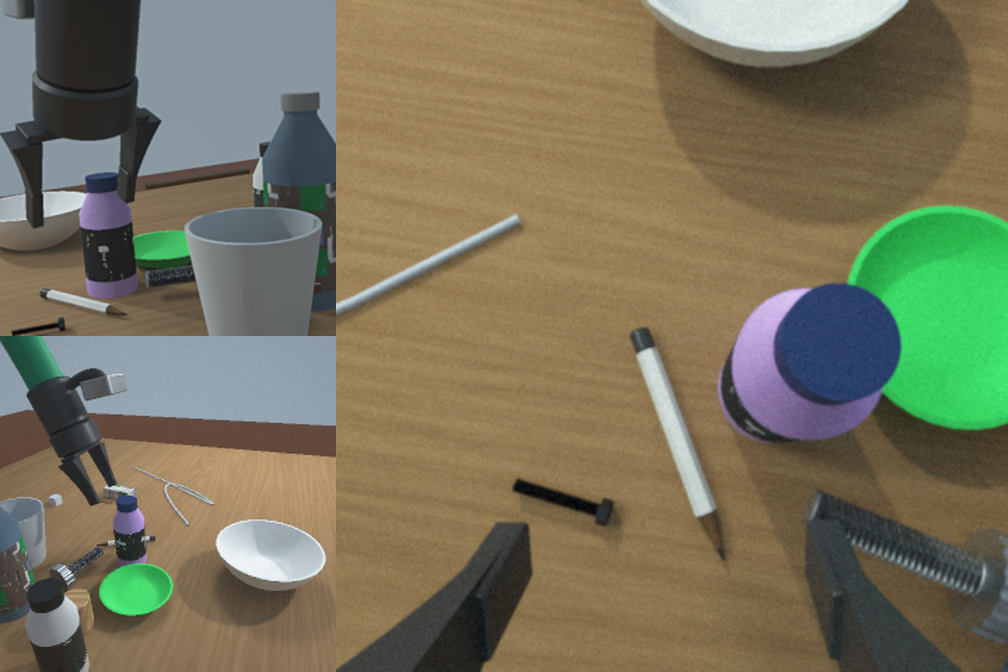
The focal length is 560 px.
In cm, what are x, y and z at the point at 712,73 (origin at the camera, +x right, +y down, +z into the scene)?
(2.0, -12.9, 27.2)

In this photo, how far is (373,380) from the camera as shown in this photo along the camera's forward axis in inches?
9.54

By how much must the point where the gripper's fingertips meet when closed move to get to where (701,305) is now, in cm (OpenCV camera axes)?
(1.4, -6.7, 10.8)

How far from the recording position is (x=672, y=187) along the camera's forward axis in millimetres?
259

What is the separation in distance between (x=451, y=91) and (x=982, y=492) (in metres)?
0.302

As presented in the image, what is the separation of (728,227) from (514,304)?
0.102m

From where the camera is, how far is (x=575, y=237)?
10.03 inches

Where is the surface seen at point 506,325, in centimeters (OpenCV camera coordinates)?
(-7.2, -0.5, 24.7)

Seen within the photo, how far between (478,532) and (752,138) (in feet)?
0.696

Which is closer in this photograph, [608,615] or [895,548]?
[895,548]

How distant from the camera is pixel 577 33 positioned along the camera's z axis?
27.7 cm

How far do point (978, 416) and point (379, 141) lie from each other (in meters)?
0.292

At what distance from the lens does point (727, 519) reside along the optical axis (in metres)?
0.229

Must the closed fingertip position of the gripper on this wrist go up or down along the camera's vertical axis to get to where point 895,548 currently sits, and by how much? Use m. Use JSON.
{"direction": "down", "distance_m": 0.025}

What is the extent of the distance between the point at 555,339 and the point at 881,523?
0.498 ft

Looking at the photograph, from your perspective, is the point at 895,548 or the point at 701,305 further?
the point at 701,305

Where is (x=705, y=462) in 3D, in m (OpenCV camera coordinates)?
(0.014, 0.053, 0.233)

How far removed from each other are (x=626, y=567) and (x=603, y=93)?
0.215 metres

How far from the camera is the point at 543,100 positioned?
0.883ft

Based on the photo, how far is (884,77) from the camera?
0.271 meters

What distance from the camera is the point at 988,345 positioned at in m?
0.238

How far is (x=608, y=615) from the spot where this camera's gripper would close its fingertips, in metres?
0.103

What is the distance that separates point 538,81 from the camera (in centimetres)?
27.1
